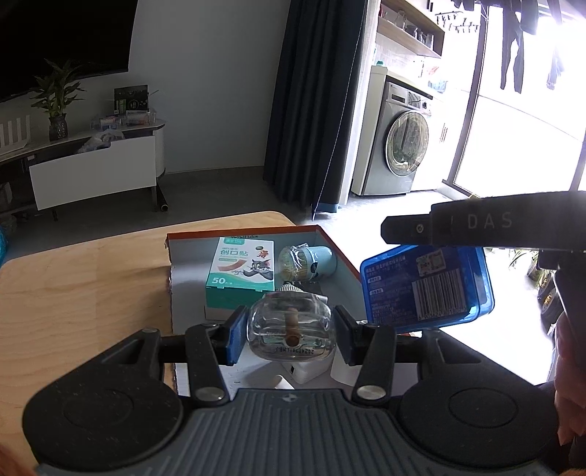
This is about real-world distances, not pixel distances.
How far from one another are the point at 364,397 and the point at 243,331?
0.076m

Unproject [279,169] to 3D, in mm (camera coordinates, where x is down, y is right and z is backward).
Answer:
(-465, -72, -1520)

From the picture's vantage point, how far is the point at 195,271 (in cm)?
36.3

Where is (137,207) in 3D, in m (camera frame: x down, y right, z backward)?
(-0.226, -0.814, -1.266)

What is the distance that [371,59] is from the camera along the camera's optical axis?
1127 mm

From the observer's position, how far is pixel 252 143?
167.3 centimetres

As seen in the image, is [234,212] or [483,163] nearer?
[234,212]

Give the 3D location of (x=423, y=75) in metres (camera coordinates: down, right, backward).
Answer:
(-1.796, 1.346, -2.146)

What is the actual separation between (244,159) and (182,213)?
649 mm

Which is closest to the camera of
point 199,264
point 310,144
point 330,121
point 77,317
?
point 77,317

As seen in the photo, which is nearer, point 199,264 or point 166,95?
point 199,264

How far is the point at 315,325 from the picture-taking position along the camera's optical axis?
0.124m

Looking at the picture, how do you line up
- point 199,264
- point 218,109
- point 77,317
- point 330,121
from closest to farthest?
1. point 77,317
2. point 199,264
3. point 330,121
4. point 218,109

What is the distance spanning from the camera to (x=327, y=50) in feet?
3.408

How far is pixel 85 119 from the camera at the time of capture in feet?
3.351

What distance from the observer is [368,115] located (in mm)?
1524

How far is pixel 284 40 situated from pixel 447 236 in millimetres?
1702

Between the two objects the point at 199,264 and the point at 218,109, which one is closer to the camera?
the point at 199,264

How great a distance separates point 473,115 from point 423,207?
117.8 centimetres

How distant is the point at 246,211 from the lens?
54.52 inches

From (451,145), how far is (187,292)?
263.1 cm

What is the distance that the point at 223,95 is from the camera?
139.3 cm

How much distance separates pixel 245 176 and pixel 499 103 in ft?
7.812
